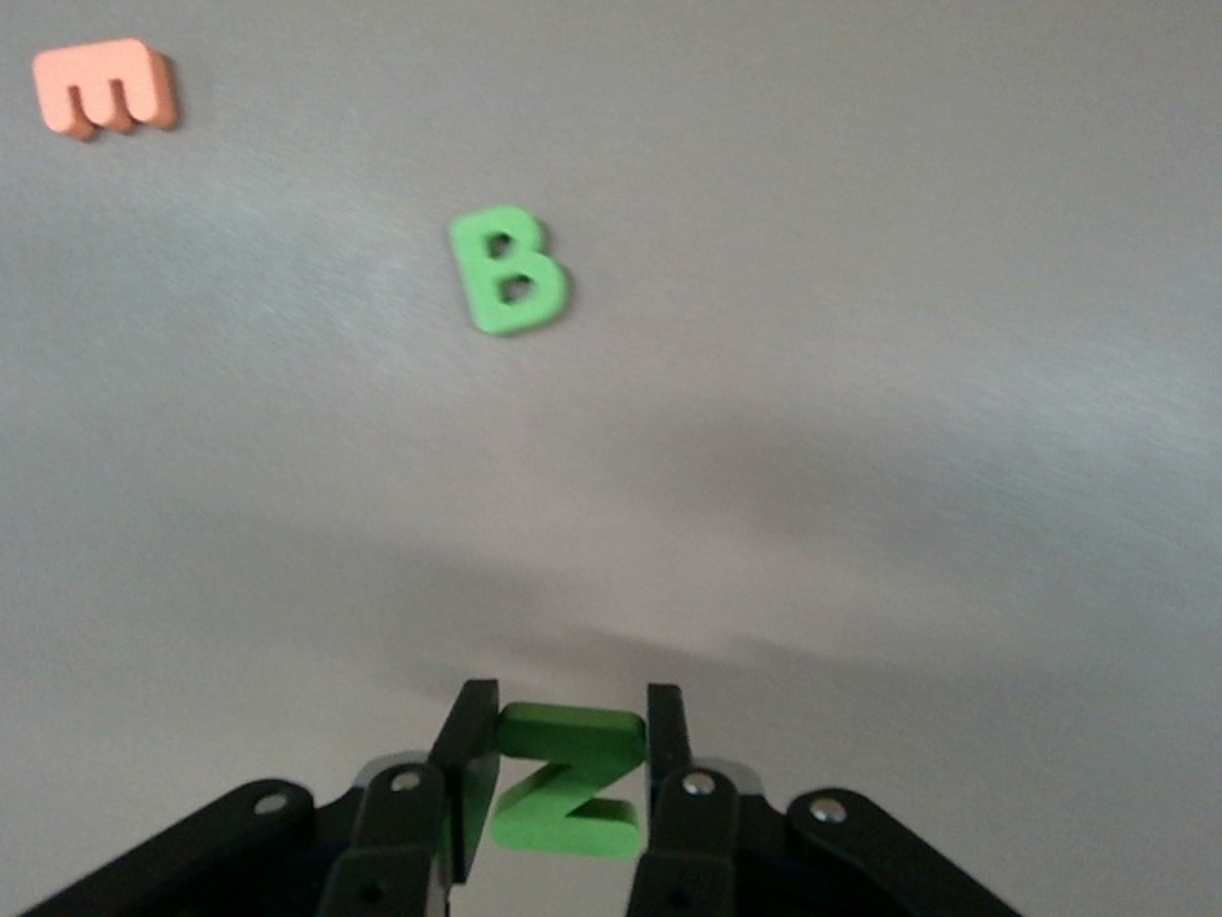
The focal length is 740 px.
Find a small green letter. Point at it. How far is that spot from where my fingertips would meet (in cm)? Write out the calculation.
Where the fingertips would meet: at (570, 746), depth ≈ 16.4 cm
Small green letter: at (516, 285), depth ≈ 19.9 cm
Ahead = object depth - fingertip depth = 19.9 - 16.4 = 3.5 cm
Right of the fingertips ≈ -1.7 cm
Down from the fingertips ≈ -11.1 cm
Straight-line distance = √(ahead² + right² + down²) = √(3.5² + (-1.7)² + (-11.1)²) = 11.8 cm
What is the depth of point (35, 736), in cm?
22.4
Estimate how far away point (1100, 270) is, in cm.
19.3
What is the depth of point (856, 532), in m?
0.205
